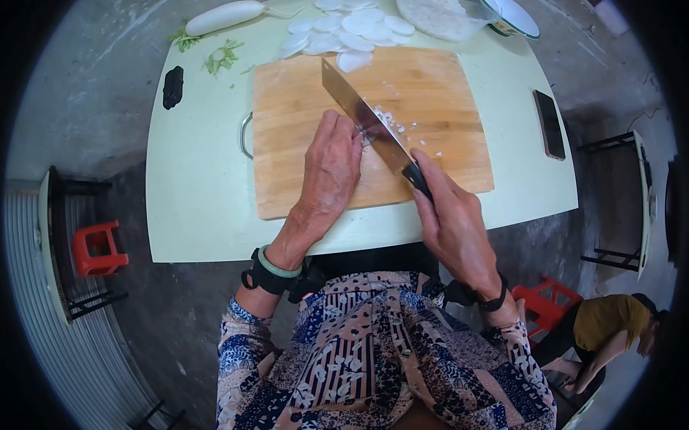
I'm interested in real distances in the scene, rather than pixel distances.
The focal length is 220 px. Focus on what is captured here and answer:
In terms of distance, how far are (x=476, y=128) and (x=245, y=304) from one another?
1.510ft

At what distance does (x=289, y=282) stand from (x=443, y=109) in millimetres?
358

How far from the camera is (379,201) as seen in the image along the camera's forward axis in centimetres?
32.1

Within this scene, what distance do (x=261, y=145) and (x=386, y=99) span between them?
0.207m

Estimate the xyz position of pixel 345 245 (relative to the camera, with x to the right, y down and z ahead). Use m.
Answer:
(0.002, 0.045, 0.328)

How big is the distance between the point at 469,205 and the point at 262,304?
29.2cm

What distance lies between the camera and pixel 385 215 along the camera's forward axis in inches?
13.17

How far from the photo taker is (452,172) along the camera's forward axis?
0.308 m

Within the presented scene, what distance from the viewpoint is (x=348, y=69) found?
0.306 metres

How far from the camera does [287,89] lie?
0.301m

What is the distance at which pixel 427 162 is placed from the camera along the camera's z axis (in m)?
0.225

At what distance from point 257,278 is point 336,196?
0.517 feet

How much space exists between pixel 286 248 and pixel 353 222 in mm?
108

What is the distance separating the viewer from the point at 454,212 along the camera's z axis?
19.5cm

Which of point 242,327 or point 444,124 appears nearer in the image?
point 242,327

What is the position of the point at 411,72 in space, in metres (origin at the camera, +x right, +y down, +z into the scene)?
(0.112, -0.238, 0.306)

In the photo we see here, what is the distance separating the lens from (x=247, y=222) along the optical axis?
13.06 inches

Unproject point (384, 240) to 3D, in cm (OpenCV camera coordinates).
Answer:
(6.0, 3.8, 33.3)

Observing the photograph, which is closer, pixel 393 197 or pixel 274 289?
pixel 274 289

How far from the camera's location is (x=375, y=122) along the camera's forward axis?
30.5 cm
